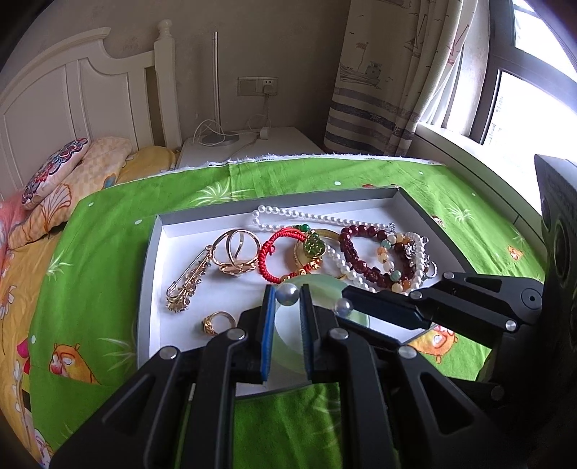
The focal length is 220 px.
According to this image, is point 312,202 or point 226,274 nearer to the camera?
point 226,274

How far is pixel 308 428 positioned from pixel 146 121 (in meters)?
1.034

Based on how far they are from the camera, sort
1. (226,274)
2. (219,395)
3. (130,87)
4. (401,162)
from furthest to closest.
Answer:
(130,87)
(401,162)
(226,274)
(219,395)

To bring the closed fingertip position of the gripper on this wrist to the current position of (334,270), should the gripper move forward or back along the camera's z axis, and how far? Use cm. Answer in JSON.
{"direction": "forward", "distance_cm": 6.3}

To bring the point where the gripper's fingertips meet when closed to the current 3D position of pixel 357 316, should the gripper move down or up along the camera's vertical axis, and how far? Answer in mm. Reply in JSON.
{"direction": "down", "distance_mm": 21}

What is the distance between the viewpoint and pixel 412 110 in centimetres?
46.8

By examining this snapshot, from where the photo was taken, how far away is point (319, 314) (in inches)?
3.71

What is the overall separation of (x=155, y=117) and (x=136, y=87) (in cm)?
17.3

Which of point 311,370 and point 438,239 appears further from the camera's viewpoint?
point 438,239

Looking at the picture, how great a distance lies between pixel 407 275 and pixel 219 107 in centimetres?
89.0

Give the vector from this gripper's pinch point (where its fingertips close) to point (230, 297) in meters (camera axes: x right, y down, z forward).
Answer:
(-0.046, 0.013, 0.039)

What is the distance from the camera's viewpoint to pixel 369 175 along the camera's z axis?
1.120 feet

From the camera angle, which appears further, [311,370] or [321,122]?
[321,122]

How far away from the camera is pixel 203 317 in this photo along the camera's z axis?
153mm

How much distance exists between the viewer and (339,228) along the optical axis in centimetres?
23.8

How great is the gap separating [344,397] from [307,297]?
0.193ft

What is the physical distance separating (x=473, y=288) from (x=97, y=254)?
336 mm

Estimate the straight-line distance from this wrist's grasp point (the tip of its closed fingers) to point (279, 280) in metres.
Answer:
0.041

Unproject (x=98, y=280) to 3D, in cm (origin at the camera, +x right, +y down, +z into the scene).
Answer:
(-19.2, 4.4, 16.2)

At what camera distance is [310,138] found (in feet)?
3.383

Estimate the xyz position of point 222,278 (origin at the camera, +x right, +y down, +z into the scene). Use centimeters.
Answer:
(-5.5, 3.5, 18.1)

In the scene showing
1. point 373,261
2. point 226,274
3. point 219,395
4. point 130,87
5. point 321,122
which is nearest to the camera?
point 219,395

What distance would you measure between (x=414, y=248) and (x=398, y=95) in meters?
0.638

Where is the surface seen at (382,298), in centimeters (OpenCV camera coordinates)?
(5.5, 3.5, 11.7)

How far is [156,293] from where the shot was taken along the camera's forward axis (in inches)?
6.06

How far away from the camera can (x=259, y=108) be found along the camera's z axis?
2.803 ft

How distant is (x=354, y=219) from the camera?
25.0 centimetres
